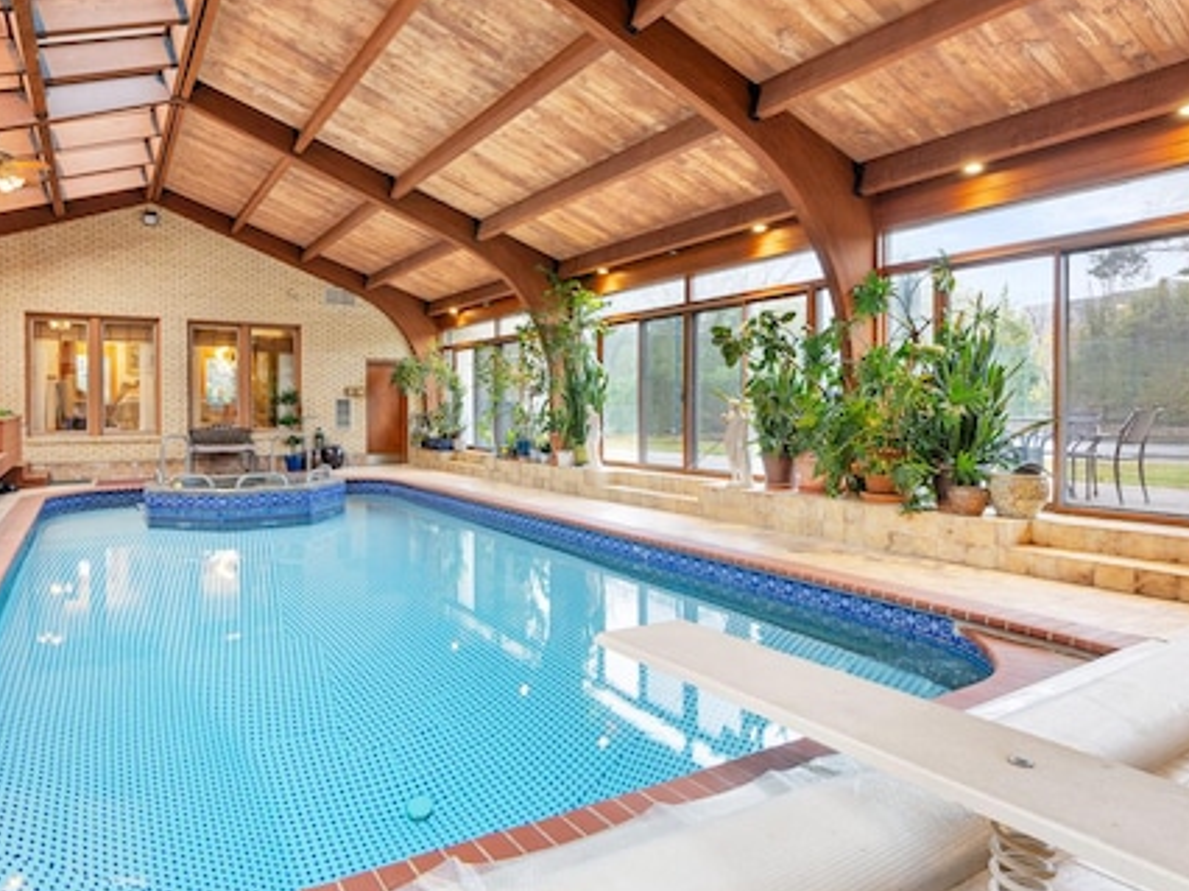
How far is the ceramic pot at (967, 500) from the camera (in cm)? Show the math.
Endpoints: (939, 500), (989, 502)
True size ≈ 34.0 cm
Size in pixels = √((989 - 939)² + (502 - 500)²) = 50 px
Focal length ≈ 770 px
Distance = focal length × true size / size in pixels = 770 × 34.0 / 50 = 523.6 cm
